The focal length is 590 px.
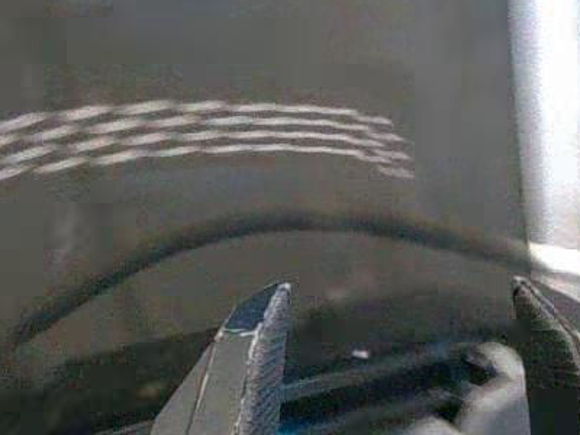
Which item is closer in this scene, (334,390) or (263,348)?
(263,348)

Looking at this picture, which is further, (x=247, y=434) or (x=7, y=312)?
(x=7, y=312)

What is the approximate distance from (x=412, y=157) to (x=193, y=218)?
0.371ft

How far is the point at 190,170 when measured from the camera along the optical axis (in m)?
0.26

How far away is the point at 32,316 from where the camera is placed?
0.25 m

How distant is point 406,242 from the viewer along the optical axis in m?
0.30

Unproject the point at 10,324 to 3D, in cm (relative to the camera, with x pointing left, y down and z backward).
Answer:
(11.2, 4.3, -24.5)

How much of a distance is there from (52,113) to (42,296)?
0.242 feet

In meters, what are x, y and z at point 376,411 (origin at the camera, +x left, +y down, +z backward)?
(-0.042, 0.095, -0.287)

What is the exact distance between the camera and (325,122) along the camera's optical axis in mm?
276

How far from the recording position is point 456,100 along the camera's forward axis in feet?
0.98

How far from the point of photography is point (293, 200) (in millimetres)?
275

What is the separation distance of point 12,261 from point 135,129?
2.80 inches

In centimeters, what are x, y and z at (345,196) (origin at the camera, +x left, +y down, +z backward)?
(-2.7, -1.0, -28.4)

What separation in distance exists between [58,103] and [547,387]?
21.2cm

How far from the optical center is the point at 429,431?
289mm

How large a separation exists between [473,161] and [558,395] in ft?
0.79

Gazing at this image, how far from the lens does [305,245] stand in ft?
0.92

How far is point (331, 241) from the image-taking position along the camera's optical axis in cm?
28.5

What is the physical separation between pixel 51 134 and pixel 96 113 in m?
0.02

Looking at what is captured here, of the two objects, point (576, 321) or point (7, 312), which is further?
point (7, 312)
